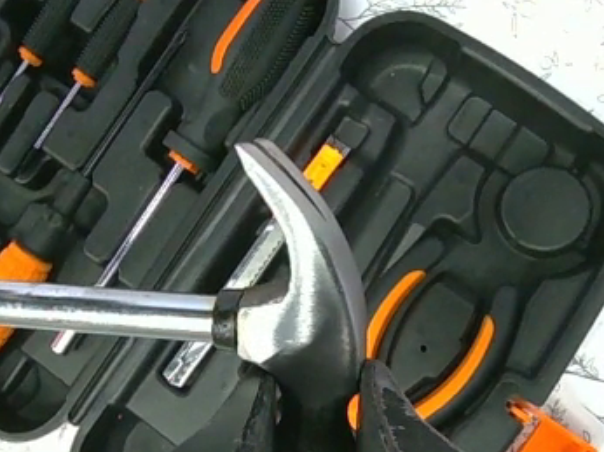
How far off is the spot at pixel (285, 444) from whoever took this picture?
Answer: Around 13.4 centimetres
How far off is the spot at pixel (404, 53) from whoever took this picture?
Answer: Around 30.4 centimetres
How far off is the spot at pixel (512, 362) from whoever took this picture?
Answer: Around 26.2 centimetres
How far off is the spot at pixel (528, 119) from whoever took this picture?
Answer: Around 28.8 centimetres
